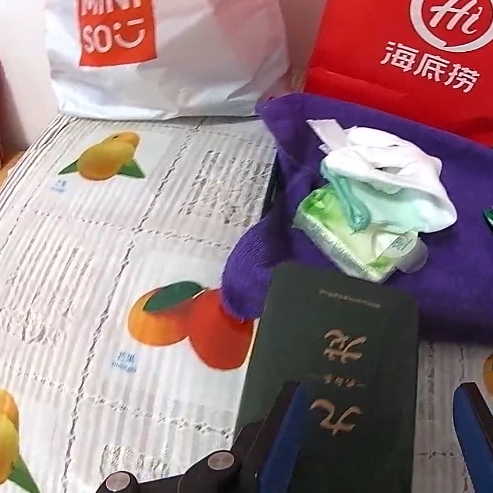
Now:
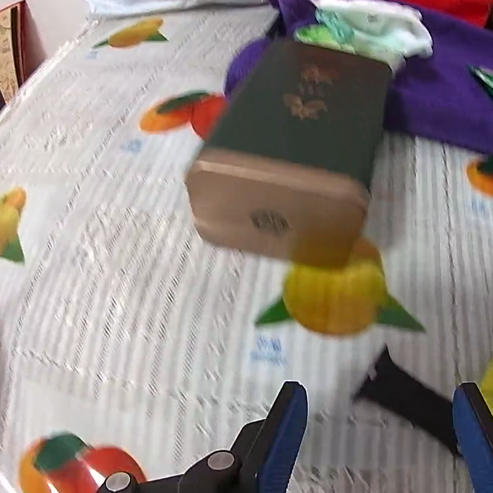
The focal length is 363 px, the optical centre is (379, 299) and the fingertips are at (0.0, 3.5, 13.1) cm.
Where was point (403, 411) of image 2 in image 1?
out of view
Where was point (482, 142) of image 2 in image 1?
out of view
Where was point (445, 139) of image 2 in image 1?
[464, 340]
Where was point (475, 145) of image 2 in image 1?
out of view
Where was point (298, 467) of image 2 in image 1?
out of view
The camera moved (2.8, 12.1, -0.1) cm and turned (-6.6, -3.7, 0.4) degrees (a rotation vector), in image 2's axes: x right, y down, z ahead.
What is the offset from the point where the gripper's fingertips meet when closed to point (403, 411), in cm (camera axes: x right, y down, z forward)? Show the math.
In image 1: out of view, so can't triangulate
Estimated depth ≈ 17.2 cm
Right of the camera ≈ 1.1 cm
Down from the camera ≈ 5.5 cm
Offset = (right, down, depth) − fingertips = (1.1, 5.5, 17.2) − (0.0, 3.5, 13.1) = (1.1, 2.0, 4.1) cm
Between the fingers? no
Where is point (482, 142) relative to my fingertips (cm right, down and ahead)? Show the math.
In image 1: out of view, so can't triangulate
Estimated depth ≈ 25.4 cm
Right of the camera ≈ 7.9 cm
Down from the camera ≈ -12.1 cm
Offset = (right, down, depth) − fingertips = (7.9, -12.1, 25.4) − (0.0, 3.5, 13.1) = (7.9, -15.6, 12.3) cm
Between the fingers? no
